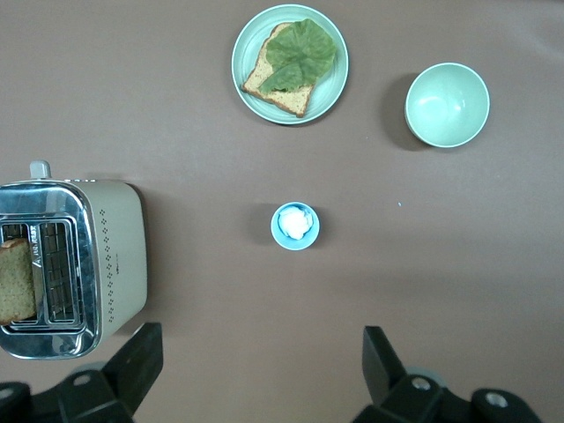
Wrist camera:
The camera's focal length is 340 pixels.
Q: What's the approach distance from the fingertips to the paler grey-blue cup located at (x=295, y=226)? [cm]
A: 42.8 centimeters
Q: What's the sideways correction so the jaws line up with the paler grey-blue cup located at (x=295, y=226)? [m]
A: 0.028 meters to the right
